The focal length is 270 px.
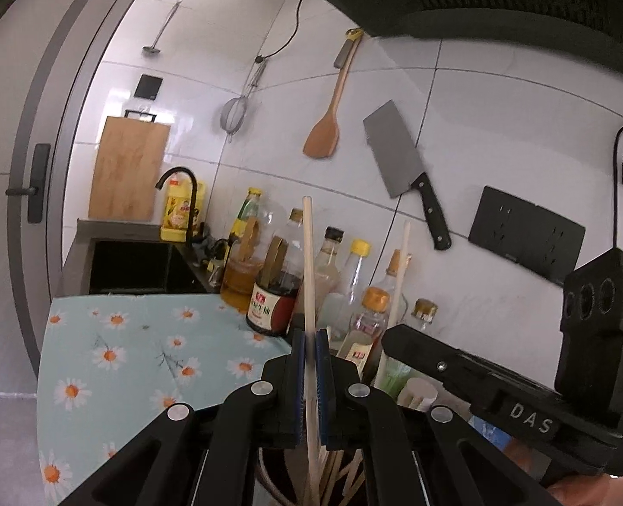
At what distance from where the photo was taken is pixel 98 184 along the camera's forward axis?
0.678 meters

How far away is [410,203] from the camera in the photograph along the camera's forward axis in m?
0.420

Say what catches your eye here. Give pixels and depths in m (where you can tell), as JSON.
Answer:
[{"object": "black tap", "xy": [192, 202], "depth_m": 0.826}, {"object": "cleaver", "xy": [401, 169], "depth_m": 0.421}, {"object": "long pale wooden utensil handle", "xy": [308, 259]}, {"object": "wooden spatula", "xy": [326, 125], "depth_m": 0.558}, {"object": "round utensil holder", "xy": [276, 488]}, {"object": "daisy-print cloth", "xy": [116, 358], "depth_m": 0.306}]

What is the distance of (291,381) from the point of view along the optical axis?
0.082 metres

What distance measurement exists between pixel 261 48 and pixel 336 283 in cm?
102.2

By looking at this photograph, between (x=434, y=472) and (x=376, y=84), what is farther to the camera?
(x=376, y=84)

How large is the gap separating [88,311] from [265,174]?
573 millimetres

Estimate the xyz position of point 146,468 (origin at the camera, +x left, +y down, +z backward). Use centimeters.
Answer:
(4.4, 5.5, -4.2)

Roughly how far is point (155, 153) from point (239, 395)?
3.205 feet

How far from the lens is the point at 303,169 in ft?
2.026

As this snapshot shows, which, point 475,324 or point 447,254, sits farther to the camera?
point 447,254

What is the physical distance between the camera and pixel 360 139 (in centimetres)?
50.0

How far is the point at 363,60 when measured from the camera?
1.633 ft

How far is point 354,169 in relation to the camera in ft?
1.670

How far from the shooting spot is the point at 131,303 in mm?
457

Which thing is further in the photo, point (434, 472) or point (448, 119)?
point (448, 119)

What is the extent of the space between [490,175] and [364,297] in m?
0.266

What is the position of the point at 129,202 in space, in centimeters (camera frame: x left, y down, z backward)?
(65.0, -19.3, -78.2)
